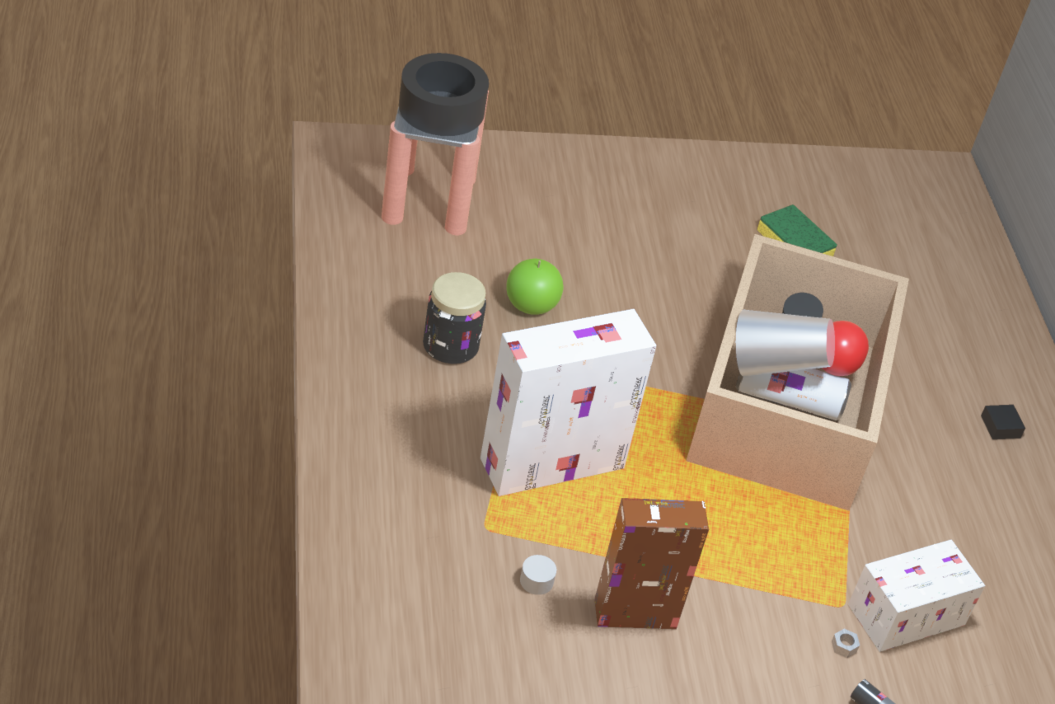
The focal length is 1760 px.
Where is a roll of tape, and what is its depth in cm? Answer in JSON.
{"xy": [438, 108], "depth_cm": 219.4}
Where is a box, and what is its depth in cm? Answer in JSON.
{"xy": [650, 563], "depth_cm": 182.7}
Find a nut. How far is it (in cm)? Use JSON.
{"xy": [847, 638], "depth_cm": 192.9}
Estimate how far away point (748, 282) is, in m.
2.15
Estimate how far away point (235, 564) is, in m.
2.71
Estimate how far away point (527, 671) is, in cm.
184.8
